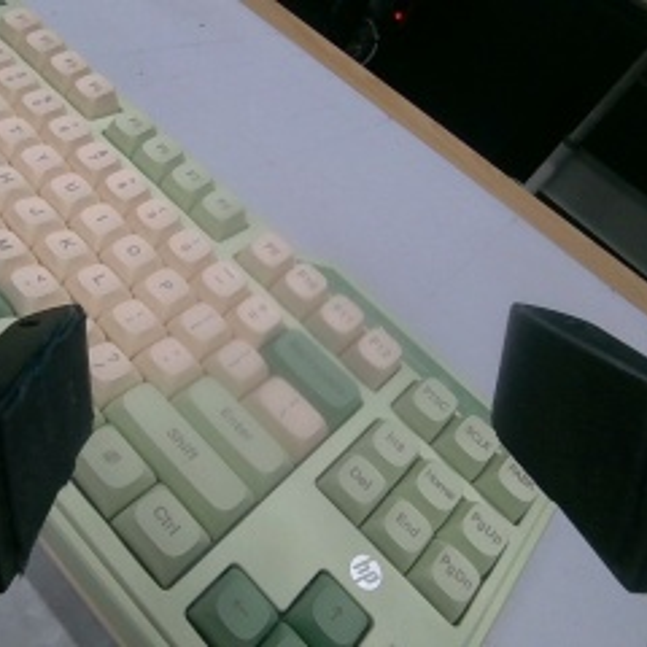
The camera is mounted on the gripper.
(1) Camera stays still; the Ctrl key at pixel <157, 529> moves. Right or left to be horizontally centred?
[A] right
[B] left
Solution: [A]
(2) Toward which side of the frame must the Ctrl key at pixel <157, 529> be moved to get to the keyboard at pixel <300, 505>? Select left or right.
[A] right
[B] left
Solution: [A]
(3) Can you confirm whether the Ctrl key at pixel <157, 529> is narrower than 1 cm?
[A] No
[B] Yes
Solution: [A]
